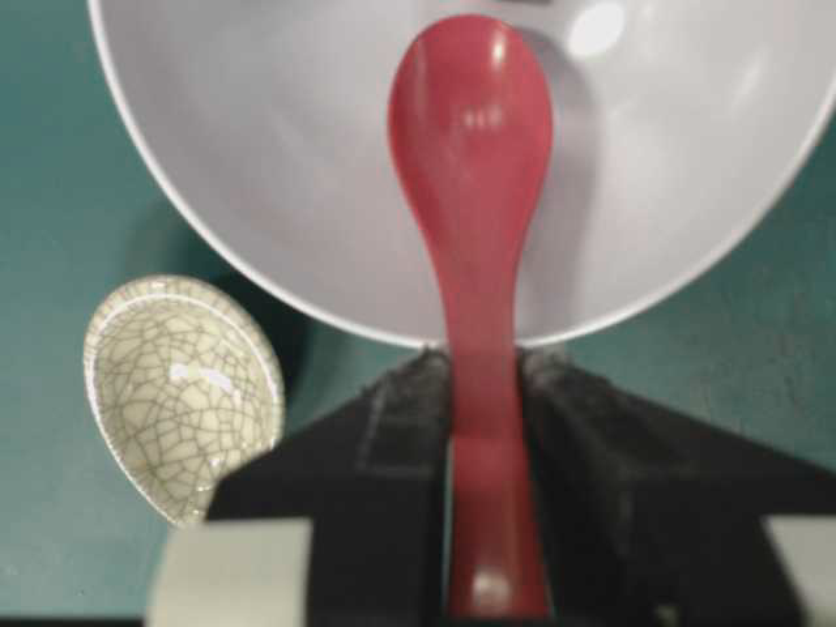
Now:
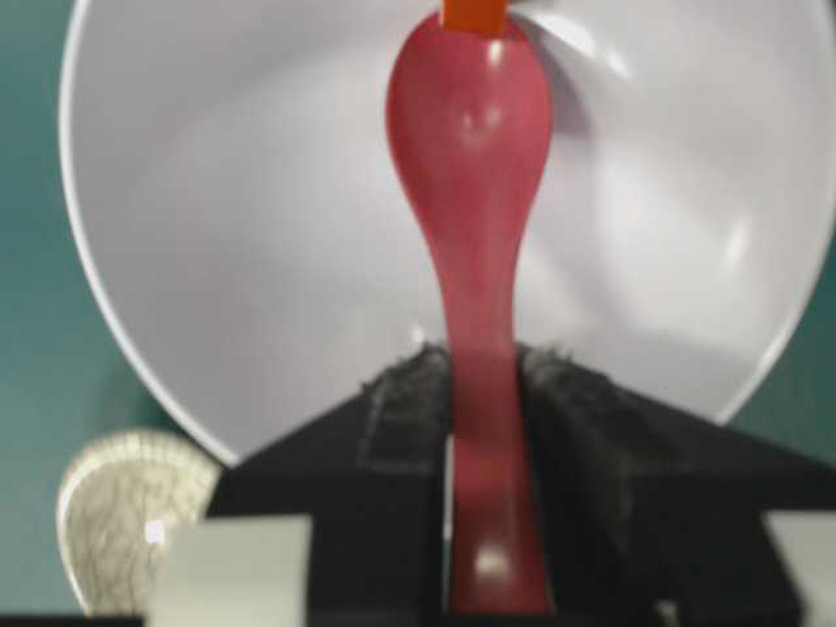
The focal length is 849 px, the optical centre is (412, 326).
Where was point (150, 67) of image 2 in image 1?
out of view
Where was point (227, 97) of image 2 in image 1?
out of view
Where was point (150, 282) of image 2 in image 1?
[175, 101]
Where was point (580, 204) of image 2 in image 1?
[612, 34]
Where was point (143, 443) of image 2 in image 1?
[167, 287]
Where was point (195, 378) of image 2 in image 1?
[220, 199]
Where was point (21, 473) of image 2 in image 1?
[48, 323]
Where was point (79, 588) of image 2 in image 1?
[106, 432]
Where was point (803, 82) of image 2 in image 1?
out of view
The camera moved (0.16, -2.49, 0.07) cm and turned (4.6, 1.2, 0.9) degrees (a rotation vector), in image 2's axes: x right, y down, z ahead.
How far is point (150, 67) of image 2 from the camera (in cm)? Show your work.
In image 1: out of view, so can't triangulate
Depth ≈ 18.9 cm
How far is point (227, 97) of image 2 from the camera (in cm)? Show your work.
In image 1: out of view, so can't triangulate
Depth ≈ 20.7 cm
